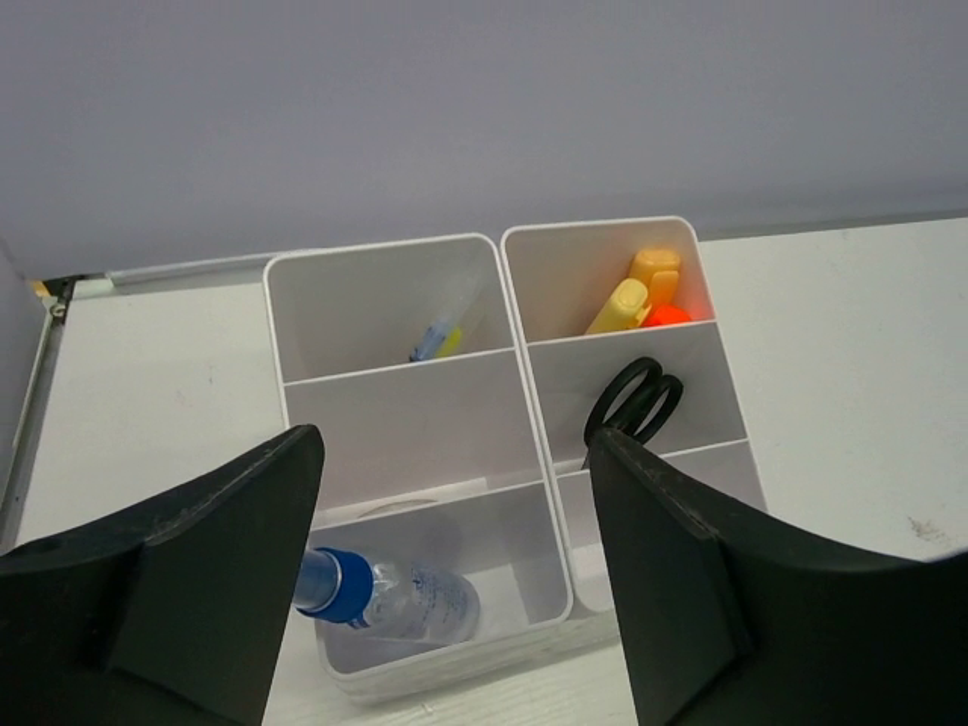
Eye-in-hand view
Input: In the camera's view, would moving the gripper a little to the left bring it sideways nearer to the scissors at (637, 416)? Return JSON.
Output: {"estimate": "no"}
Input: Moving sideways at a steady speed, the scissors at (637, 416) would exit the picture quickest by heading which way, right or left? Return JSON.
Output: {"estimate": "right"}
